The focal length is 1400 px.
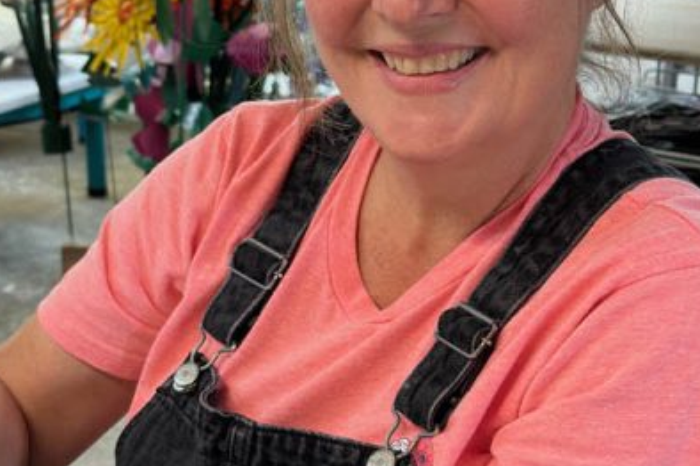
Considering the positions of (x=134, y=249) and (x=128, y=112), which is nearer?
(x=134, y=249)

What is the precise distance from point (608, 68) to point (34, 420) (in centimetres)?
60

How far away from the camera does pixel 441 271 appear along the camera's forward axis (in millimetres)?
1076

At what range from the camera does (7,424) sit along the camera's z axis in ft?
4.04

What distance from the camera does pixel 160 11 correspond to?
3104 millimetres

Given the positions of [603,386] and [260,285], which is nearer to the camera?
[603,386]

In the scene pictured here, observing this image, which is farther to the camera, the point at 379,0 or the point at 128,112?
the point at 128,112

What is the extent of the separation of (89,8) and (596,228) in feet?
7.99

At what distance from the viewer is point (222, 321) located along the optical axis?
115 centimetres

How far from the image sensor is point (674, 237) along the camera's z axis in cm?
96

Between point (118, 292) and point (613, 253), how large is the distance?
481mm

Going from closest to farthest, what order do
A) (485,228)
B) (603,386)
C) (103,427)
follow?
(603,386)
(485,228)
(103,427)

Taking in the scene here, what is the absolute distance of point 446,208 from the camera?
43.8 inches

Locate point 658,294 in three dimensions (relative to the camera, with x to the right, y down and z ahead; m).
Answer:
(0.20, 0.04, 0.93)

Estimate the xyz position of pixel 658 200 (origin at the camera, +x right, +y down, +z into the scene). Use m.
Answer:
(0.22, -0.02, 1.00)

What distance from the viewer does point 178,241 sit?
4.00 feet

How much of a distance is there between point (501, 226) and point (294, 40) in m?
0.34

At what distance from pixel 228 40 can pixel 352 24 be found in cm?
213

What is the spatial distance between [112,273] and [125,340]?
0.20 feet

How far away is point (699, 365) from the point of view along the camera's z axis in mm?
907

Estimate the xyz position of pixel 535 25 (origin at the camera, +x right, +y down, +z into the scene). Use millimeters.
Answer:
(133, -148, 1022)

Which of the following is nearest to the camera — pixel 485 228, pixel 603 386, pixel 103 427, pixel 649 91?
pixel 603 386

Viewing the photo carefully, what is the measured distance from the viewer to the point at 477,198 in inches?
43.3
